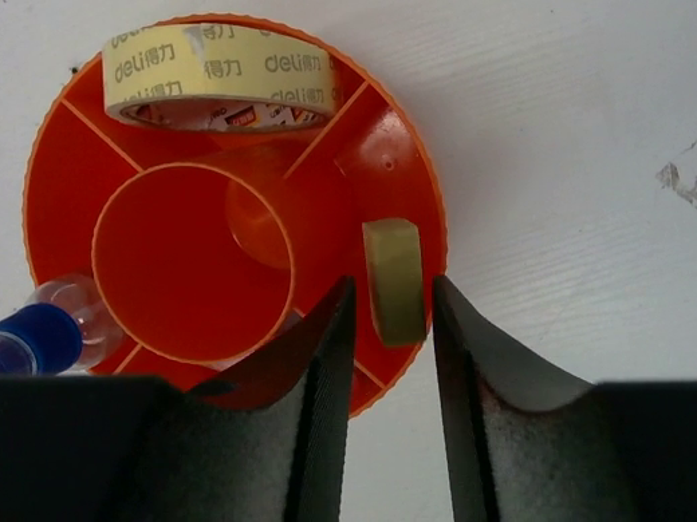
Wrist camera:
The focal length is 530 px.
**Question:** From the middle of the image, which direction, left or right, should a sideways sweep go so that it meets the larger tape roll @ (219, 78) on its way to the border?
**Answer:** left

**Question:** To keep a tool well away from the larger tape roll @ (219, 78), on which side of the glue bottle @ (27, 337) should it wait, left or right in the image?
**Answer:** left

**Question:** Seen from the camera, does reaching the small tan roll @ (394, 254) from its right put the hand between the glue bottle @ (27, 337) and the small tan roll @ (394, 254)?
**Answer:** no

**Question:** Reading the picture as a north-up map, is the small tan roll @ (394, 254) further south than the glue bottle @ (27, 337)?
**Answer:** no

